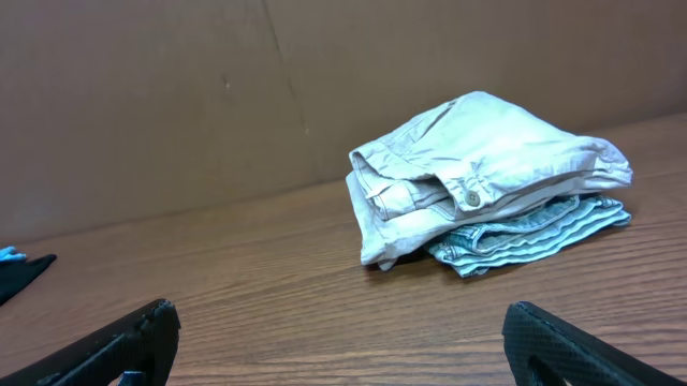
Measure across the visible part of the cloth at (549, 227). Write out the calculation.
Actual span ≈ 19.6 cm
Opposite edges: (440, 261), (622, 206)
Apparent span = sqrt((622 - 440)^2 + (261 - 206)^2) = 190 px
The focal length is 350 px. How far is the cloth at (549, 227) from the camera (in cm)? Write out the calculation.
Distance from the camera = focal length * actual span / apparent span = 350 * 19.6 / 190 = 36.1 cm
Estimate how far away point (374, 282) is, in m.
0.375
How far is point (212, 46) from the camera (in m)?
0.530
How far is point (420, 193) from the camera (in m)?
0.376
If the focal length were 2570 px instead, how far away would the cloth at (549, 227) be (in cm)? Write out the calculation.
Distance from the camera = focal length * actual span / apparent span = 2570 * 19.6 / 190 = 265.1 cm
